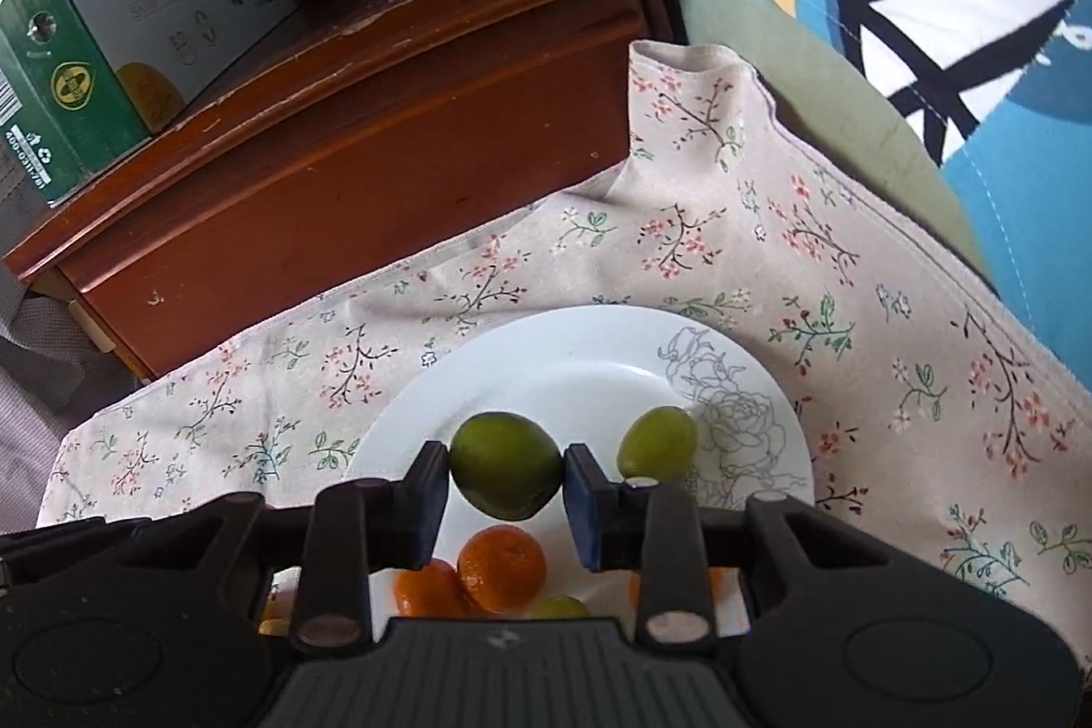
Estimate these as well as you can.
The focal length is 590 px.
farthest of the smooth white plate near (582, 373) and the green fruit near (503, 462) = smooth white plate
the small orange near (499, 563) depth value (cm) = 20
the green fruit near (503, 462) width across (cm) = 3
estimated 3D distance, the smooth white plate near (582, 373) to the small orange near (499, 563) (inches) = 4
